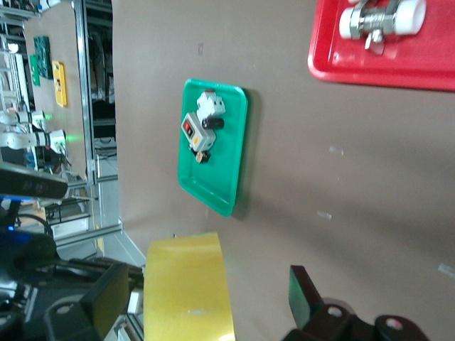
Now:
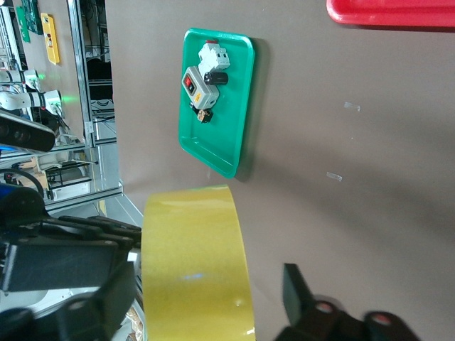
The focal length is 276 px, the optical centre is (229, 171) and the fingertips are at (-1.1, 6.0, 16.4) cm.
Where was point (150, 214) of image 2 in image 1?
[151, 260]
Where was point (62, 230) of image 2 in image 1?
[73, 273]
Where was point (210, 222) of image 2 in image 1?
[202, 266]
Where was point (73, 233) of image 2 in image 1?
[83, 275]
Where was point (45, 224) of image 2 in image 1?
[58, 267]
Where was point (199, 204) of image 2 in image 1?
[193, 251]
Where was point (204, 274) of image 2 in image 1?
[195, 313]
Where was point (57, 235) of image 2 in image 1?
[69, 277]
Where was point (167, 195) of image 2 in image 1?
[166, 242]
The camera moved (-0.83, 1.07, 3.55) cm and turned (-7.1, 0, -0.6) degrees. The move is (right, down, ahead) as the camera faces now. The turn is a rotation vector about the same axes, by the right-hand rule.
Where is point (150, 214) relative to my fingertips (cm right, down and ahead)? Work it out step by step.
Match in image 1: (151, 260)
Lens distortion: small
With the camera's turn undone = (151, 260) rotated by (7.1, 0, 0.6) degrees = (153, 223)
Disparity in y = 223 − 214 = 9 px, too small to triangulate
Depth ≈ 15.3 cm
Right of the camera = (x − centre x) × depth ÷ focal length = (150 − 229) × 15.3 ÷ 276 = -4.4 cm
Down from the camera = (y − centre y) × depth ÷ focal length = (214 − 171) × 15.3 ÷ 276 = 2.4 cm
From the fingertips = (right, down, depth) − fingertips = (-4.4, 2.4, 15.3) − (-1.1, 6.0, 16.4) = (-3.3, -3.6, -1.1) cm
If I closed now, would that point be between the fingertips? no
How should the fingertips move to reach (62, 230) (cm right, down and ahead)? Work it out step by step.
Match in image 1: (73, 273)
Lens distortion: small
With the camera's turn undone = (73, 273) rotated by (7.1, 0, 0.6) degrees = (78, 234)
Disparity in x = 78 − 62 = 16 px
Pixels from centre = 78 − 229 = -151 px
Depth = (focal length × move right − pixels from centre × move ahead) ÷ disparity = (276 × (-0.83) − (-151) × 3.55) ÷ 16 = (-229.08 − (-536.05)) ÷ 16 = 306.97 ÷ 16 = 19.2 cm
Right of the camera = (x − centre x) × depth ÷ focal length = (62 − 229) × 19.2 ÷ 276 = -11.6 cm
Down from the camera = (y − centre y) × depth ÷ focal length = (230 − 171) × 19.2 ÷ 276 = 4.1 cm
From the fingertips = (right, down, depth) − fingertips = (-11.6, 4.1, 19.2) − (-1.1, 6.0, 16.4) = (-10.5, -1.9, 2.8) cm
If I closed now, would that point be between the fingertips? no
